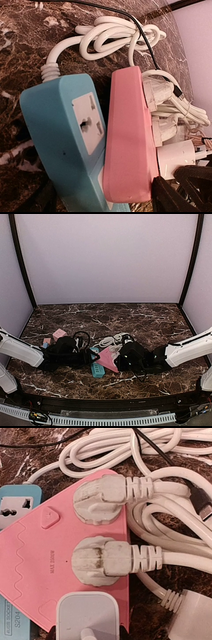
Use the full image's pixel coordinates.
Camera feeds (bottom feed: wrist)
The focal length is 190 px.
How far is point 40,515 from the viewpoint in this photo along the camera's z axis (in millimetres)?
126

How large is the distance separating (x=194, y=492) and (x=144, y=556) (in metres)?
0.053

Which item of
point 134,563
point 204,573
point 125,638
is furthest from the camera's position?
point 204,573

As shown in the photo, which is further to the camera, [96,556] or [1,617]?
[1,617]

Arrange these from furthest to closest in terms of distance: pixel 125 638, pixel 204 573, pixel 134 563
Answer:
pixel 204 573, pixel 134 563, pixel 125 638

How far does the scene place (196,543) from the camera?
121mm

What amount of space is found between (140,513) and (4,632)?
0.157m

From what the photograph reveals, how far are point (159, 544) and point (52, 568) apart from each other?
0.080 meters

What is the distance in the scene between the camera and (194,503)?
0.346 ft

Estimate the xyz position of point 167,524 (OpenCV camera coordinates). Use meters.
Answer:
(0.052, -0.008, 0.153)

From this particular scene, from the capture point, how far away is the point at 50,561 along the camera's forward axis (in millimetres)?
118

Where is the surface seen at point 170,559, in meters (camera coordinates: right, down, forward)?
(0.038, 0.015, 0.105)

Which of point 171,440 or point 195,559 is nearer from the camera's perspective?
point 195,559

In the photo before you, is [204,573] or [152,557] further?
[204,573]

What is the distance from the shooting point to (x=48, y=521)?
12.4 centimetres

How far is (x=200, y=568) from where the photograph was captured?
0.102m

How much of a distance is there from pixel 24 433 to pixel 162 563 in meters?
0.304

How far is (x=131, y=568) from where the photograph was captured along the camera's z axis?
0.332ft

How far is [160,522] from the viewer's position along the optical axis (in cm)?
15.5

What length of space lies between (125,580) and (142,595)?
0.034 metres

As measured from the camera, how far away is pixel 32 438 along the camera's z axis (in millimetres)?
254

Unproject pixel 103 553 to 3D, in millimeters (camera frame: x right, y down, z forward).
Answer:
(-1, 11, 102)

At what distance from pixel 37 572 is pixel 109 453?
0.428ft
